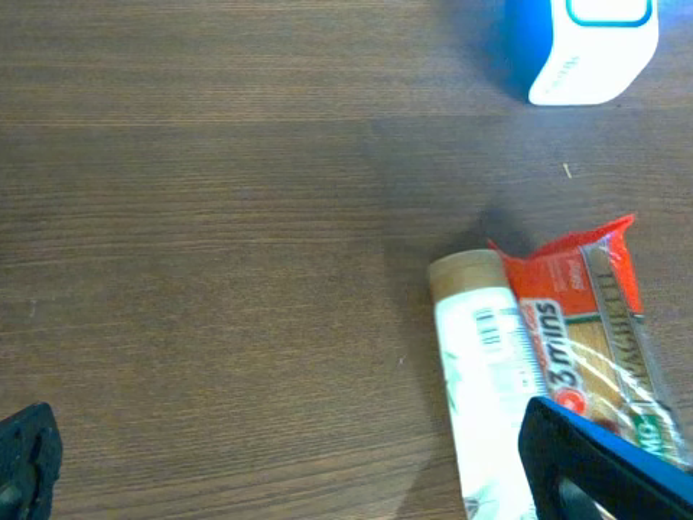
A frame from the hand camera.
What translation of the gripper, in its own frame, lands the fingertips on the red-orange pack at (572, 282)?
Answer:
right 17.3 cm, down 6.7 cm, forward 18.3 cm
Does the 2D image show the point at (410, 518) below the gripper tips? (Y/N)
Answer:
Y
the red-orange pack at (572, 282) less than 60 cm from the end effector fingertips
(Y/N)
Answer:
Y
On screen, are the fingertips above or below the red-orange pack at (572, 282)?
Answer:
below
